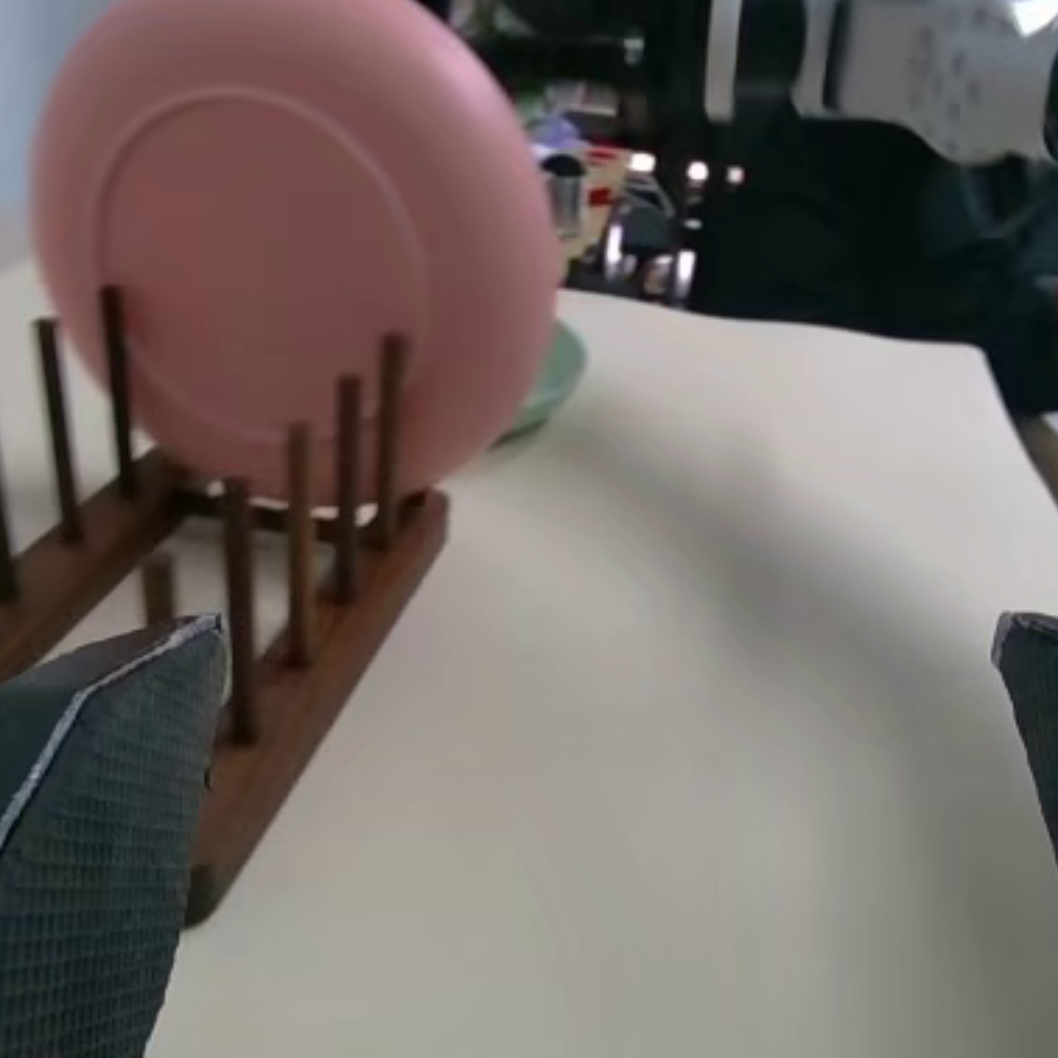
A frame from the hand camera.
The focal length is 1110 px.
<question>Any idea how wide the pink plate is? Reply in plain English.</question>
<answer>The width across the pink plate works out to 182 millimeters.</answer>
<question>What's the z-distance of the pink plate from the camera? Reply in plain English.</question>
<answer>The camera sees the pink plate at a depth of 347 millimeters.</answer>
